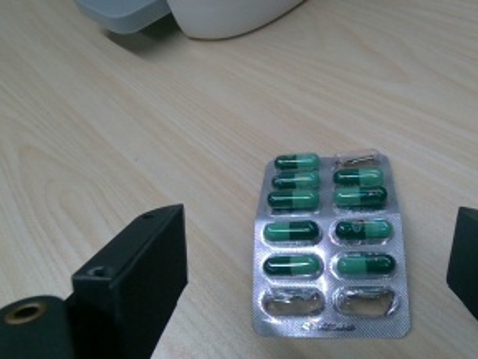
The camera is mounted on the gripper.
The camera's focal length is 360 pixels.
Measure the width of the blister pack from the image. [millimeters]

57

